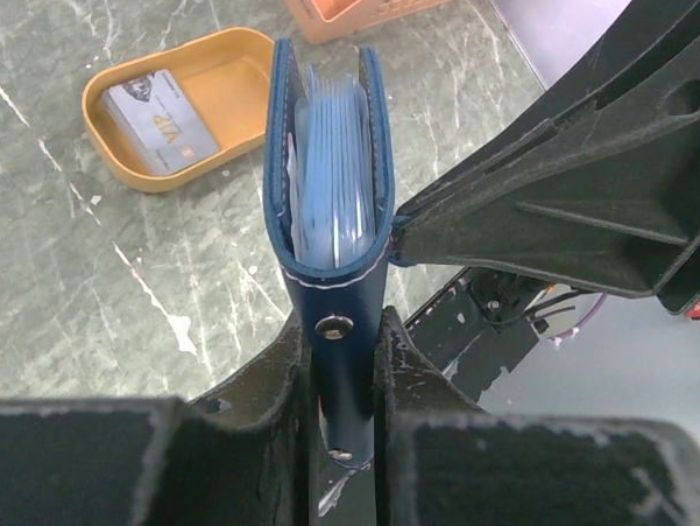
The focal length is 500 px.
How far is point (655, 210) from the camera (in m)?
0.139
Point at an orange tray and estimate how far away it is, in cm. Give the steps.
Location: (220, 65)
Edges: (168, 50), (207, 170)
Apparent size = sqrt((207 - 168)**2 + (170 - 50)**2) = 126 px
Real size ~ 11.4 cm
Depth = focal length * real size / apparent size = 500 * 11.4 / 126 = 45.2 cm
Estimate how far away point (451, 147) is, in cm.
61.9
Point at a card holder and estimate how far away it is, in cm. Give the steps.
Location: (337, 293)
Edges: (274, 251), (389, 256)
Apparent size = sqrt((389 - 274)**2 + (256 - 251)**2) = 115 px
Real size ~ 2.0 cm
Depth = focal length * real size / apparent size = 500 * 2.0 / 115 = 8.7 cm
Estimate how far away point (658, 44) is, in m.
0.120
